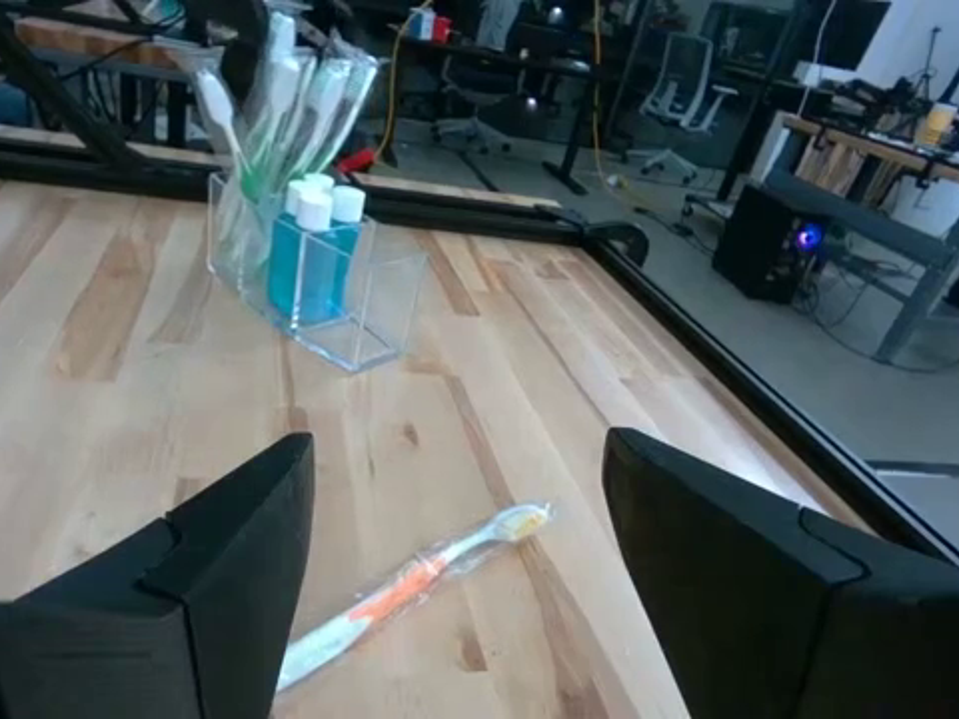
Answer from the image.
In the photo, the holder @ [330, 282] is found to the left of the gripper.
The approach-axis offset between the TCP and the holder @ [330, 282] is 35.8 cm.
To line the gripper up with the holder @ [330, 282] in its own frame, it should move 6.7 cm to the left and 6.0 cm down.
